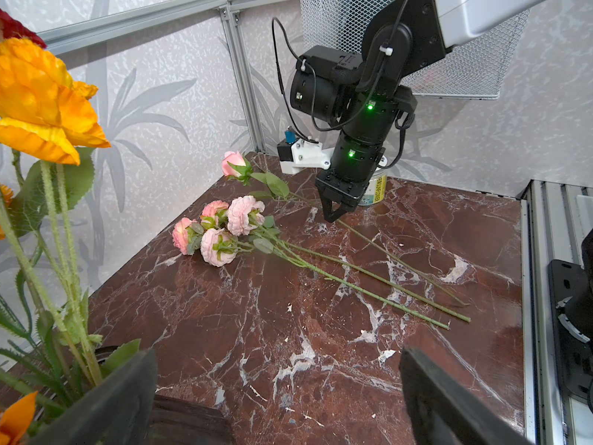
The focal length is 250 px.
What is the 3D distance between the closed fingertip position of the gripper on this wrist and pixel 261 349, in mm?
328

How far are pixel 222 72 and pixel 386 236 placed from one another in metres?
0.60

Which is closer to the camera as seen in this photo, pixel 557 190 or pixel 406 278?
pixel 406 278

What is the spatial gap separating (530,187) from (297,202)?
1.656 ft

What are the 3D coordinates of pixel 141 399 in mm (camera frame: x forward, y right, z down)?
(82, -54, 57)

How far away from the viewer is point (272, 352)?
1.263 ft

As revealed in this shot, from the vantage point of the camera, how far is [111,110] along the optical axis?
18.81 inches

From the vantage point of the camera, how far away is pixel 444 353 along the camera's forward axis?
36.4 centimetres

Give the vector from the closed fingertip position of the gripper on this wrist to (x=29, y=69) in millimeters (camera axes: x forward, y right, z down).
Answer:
(25, -134, -126)

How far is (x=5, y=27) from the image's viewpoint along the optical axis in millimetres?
136

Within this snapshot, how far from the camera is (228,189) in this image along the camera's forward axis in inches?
27.52

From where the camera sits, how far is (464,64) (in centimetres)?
42.9

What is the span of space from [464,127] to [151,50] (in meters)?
0.70

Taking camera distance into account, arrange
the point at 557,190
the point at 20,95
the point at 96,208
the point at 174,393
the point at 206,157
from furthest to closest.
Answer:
1. the point at 206,157
2. the point at 557,190
3. the point at 96,208
4. the point at 174,393
5. the point at 20,95

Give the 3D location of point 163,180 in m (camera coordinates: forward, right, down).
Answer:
(0.610, -0.342, -0.101)

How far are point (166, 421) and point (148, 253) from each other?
1.407ft

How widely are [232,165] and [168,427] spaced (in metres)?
0.33

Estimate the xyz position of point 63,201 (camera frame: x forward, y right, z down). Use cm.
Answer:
(16.1, -16.3, -1.4)

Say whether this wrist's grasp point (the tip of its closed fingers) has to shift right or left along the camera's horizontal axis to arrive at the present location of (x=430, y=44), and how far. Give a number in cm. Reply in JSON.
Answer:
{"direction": "right", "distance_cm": 12.4}

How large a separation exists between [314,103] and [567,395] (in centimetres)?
44.6

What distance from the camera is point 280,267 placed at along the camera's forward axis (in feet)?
1.62

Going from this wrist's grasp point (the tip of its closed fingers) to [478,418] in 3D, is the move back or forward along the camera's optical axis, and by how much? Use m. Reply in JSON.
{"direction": "back", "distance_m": 0.031}

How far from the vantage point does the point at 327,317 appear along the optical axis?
415 mm

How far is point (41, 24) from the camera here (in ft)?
1.20

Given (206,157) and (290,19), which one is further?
(206,157)

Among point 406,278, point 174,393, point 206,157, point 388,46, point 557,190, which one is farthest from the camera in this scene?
point 206,157
